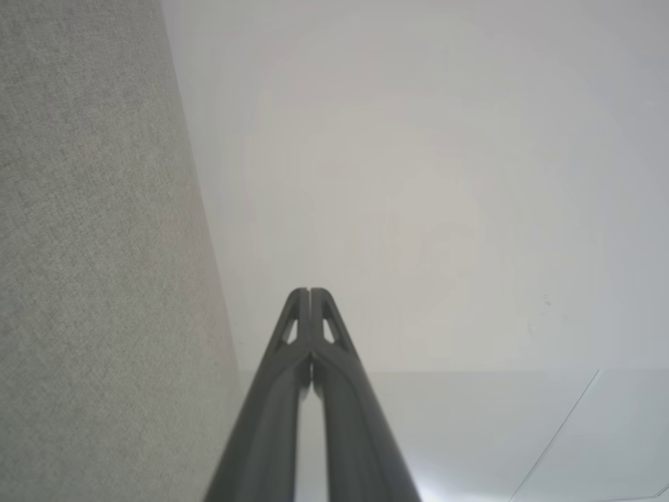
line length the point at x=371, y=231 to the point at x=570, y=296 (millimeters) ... 371
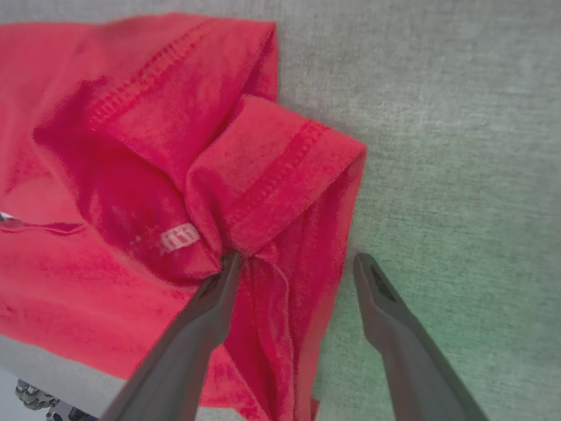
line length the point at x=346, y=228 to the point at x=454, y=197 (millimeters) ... 35
